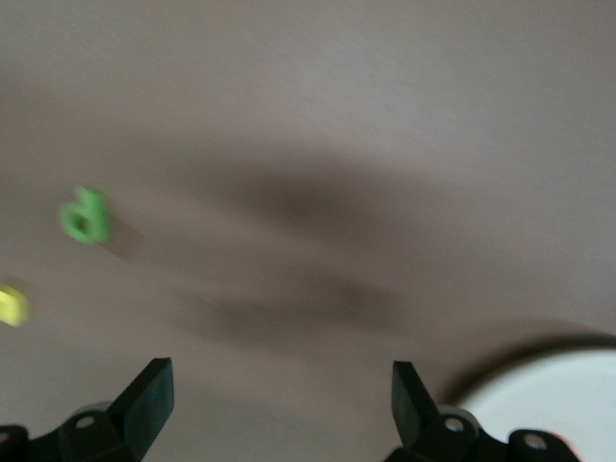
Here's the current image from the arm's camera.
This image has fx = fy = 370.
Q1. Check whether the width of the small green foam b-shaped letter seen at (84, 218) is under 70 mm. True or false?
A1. True.

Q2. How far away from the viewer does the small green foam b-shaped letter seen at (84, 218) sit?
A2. 236 mm.

